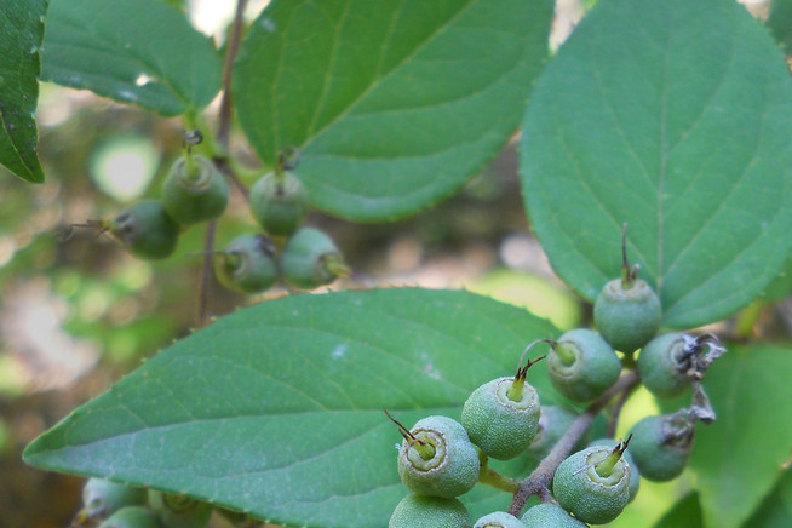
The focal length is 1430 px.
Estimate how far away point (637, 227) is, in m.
0.117
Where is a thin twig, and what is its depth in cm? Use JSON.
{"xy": [568, 443], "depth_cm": 10.1}
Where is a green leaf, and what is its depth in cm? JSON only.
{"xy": [294, 402], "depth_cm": 10.7}
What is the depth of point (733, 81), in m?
0.116
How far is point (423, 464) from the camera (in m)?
0.089
